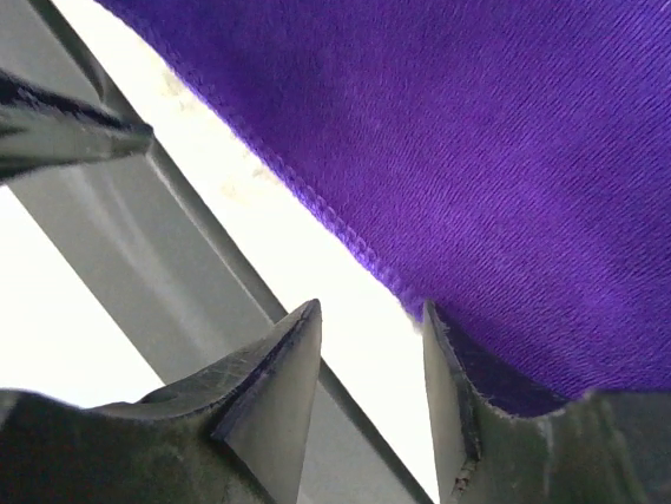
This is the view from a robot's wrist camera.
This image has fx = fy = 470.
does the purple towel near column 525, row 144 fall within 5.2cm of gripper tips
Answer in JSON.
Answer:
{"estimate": false}
